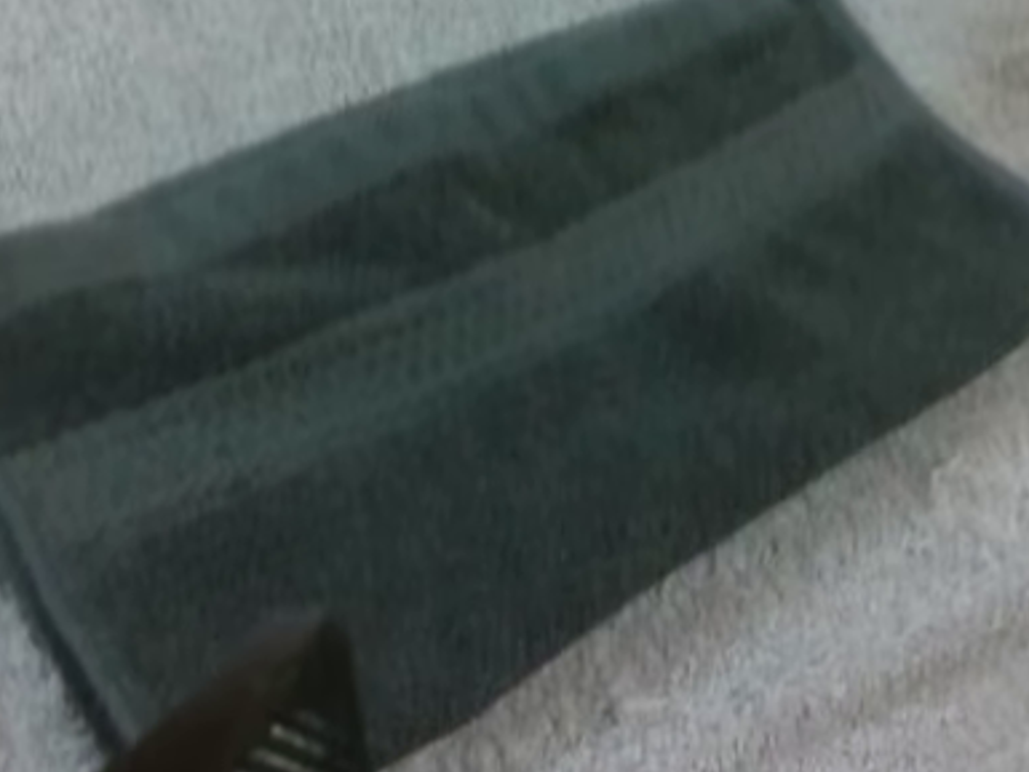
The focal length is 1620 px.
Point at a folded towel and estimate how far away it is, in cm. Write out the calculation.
Position in the image: (490, 345)
Opposite edges: (362, 105), (651, 586)
Span in the image = √((651 − 362)² + (586 − 105)²) = 561 px
Real span ≈ 13.6 cm
Depth = focal length × real span ÷ span in the image = 1620 × 13.6 ÷ 561 = 39.3 cm
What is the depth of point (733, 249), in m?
0.42
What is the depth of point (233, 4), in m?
0.40
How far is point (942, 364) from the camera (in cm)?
43.2
